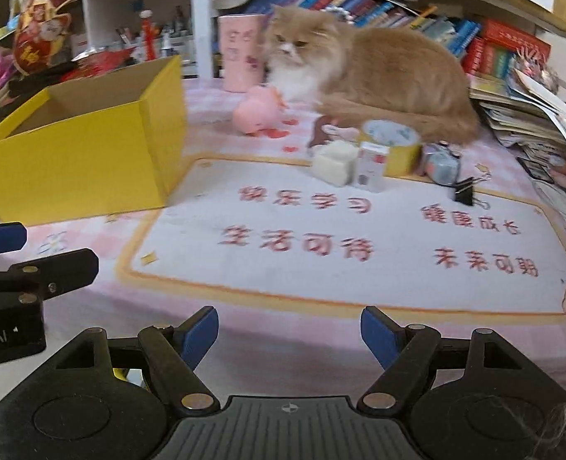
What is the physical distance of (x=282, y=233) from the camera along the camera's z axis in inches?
11.13

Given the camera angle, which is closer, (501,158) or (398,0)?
(501,158)

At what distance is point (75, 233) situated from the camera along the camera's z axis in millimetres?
277

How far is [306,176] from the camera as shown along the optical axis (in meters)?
0.352

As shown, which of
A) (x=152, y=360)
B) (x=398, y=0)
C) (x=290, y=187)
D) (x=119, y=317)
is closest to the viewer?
(x=152, y=360)

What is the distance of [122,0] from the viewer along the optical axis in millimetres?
712

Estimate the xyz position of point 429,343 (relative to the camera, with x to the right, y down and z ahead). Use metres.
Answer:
(0.042, 0.032, 0.078)

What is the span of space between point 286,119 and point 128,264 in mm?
336

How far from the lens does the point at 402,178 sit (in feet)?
1.177

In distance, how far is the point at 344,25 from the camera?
45.9cm

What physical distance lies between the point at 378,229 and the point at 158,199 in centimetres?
22.2

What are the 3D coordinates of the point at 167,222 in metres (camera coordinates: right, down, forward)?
(-0.114, -0.008, 0.290)

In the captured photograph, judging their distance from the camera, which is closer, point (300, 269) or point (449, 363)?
point (449, 363)

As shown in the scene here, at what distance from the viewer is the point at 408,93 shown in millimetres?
428

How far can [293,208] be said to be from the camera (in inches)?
12.22

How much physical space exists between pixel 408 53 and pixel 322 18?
0.517ft

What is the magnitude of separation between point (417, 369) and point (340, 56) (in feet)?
1.716

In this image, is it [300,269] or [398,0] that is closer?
[300,269]

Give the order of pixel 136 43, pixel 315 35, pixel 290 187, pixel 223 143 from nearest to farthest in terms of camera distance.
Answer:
pixel 290 187, pixel 223 143, pixel 315 35, pixel 136 43

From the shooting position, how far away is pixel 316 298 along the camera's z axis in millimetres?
232

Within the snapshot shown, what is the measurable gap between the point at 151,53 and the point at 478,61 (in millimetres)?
819

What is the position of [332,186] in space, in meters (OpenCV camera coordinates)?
(0.055, -0.049, 0.340)

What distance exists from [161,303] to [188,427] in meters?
0.194
